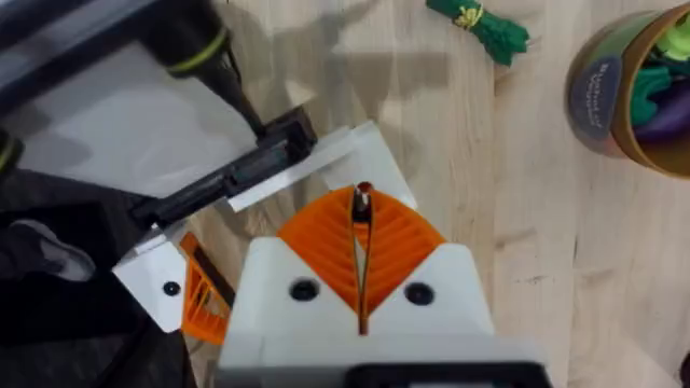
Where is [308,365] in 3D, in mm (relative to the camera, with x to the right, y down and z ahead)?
(-11, 47, 104)

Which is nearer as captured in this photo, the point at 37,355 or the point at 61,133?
the point at 61,133

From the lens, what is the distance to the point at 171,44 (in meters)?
0.097

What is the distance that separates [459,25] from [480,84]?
6.0 centimetres

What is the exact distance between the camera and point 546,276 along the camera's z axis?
0.445 metres

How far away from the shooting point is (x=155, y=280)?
232mm

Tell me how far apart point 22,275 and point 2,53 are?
1.415 m

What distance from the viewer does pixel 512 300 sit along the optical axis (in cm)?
45.2

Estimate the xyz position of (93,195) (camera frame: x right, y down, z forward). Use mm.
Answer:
(-815, 25, 1251)

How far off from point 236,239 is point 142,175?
26.0cm

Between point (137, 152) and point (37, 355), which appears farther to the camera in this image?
point (37, 355)

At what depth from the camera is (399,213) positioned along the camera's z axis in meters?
0.169

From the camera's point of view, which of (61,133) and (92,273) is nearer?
(61,133)

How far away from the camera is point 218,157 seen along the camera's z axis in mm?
191

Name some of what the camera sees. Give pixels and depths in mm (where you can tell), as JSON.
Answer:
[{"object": "holder", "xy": [371, 151], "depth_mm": 213}, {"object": "vegetable", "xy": [481, 25], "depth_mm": 353}, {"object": "small screw", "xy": [362, 196]}, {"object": "bucket", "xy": [619, 97], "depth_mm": 303}]

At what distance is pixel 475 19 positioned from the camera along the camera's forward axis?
349 mm

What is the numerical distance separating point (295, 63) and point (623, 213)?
0.381m

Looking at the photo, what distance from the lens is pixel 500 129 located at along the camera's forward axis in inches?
15.59
